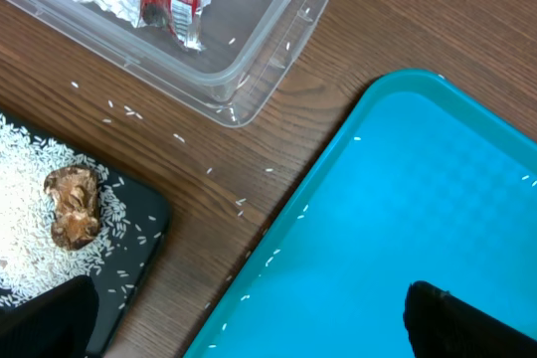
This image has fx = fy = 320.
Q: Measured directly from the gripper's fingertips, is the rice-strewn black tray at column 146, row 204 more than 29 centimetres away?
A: no
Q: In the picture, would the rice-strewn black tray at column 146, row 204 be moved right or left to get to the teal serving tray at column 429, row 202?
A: right
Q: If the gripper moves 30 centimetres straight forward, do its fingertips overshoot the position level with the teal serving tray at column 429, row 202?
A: yes
